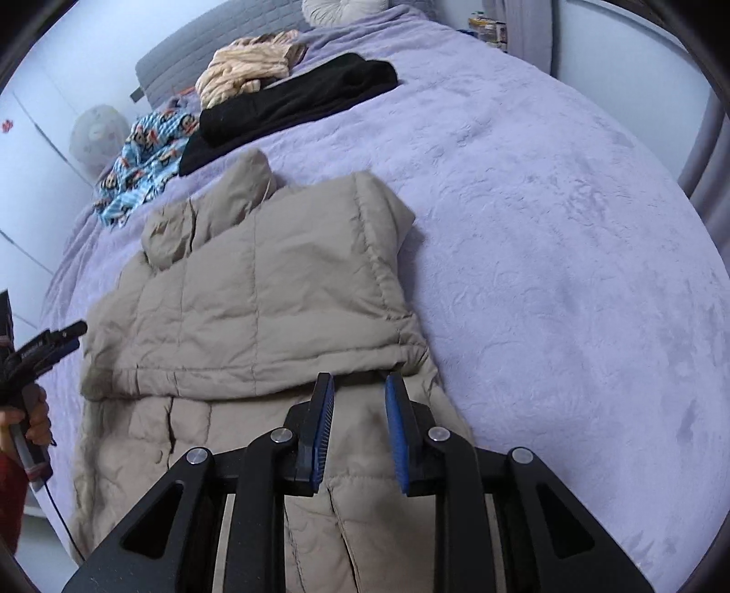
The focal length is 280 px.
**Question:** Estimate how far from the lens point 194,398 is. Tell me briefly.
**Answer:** I'd say 8.5 inches.

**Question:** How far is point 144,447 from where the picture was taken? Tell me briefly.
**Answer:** Approximately 8.2 inches.

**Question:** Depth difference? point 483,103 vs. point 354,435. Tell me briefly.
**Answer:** I'd say 6.6 inches.

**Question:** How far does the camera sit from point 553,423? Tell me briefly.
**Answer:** I'd estimate 5.9 inches.

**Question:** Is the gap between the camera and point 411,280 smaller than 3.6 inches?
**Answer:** No

